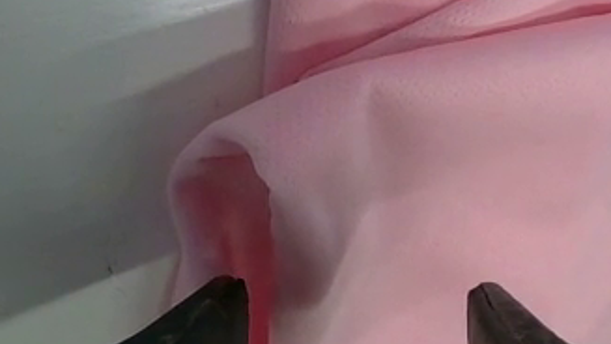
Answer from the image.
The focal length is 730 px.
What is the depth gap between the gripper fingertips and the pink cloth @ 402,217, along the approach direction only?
0.7 inches
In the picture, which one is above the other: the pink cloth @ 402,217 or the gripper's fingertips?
the pink cloth @ 402,217
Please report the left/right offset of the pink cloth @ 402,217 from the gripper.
right 0.4 inches
